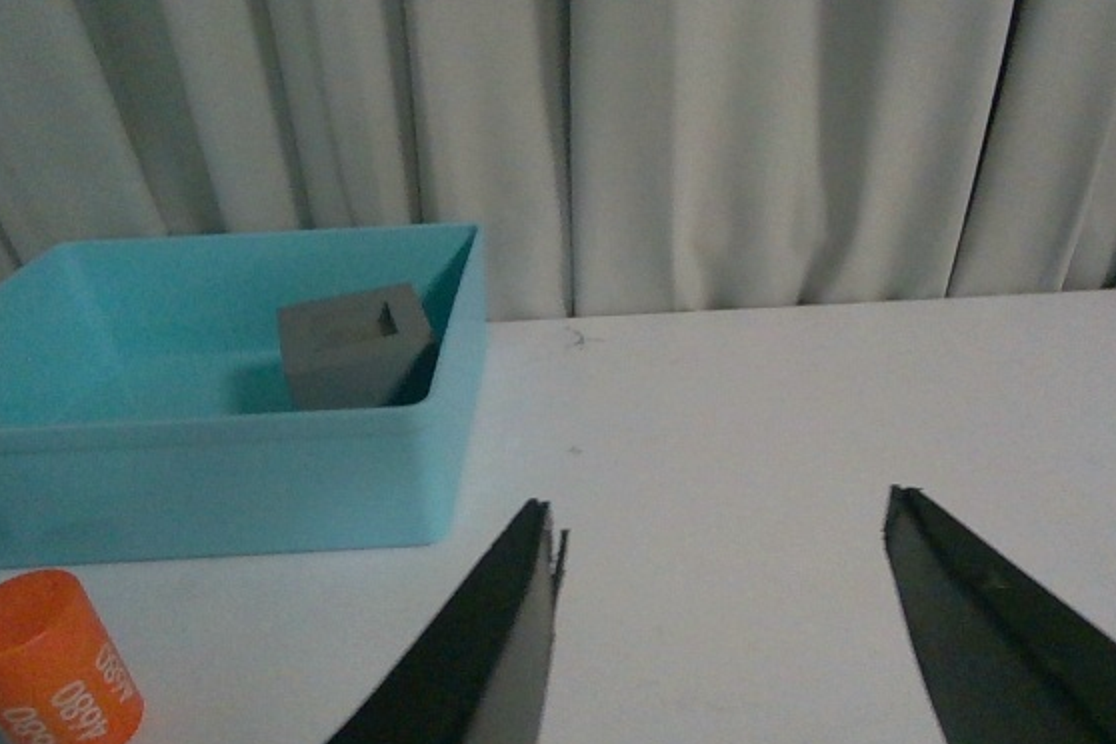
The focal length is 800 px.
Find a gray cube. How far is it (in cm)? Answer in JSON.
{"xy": [355, 349], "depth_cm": 47.9}
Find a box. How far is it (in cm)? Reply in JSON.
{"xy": [161, 399], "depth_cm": 58.6}
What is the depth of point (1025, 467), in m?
0.50
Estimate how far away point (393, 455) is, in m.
0.41
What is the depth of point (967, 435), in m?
0.53
